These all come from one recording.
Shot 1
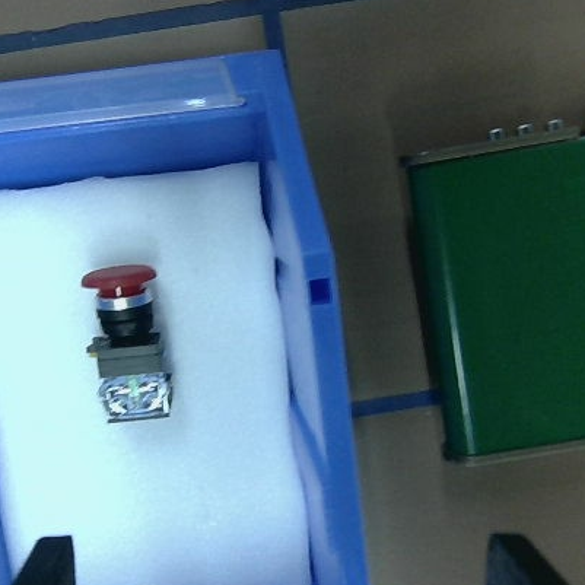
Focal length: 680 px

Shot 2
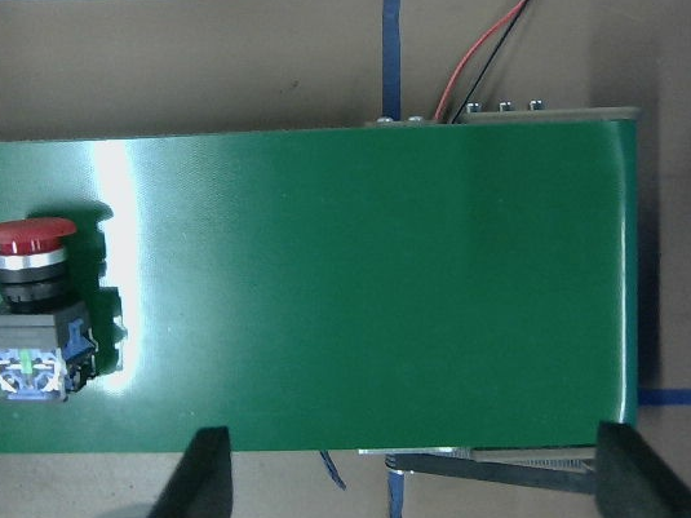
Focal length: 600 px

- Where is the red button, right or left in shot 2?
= left
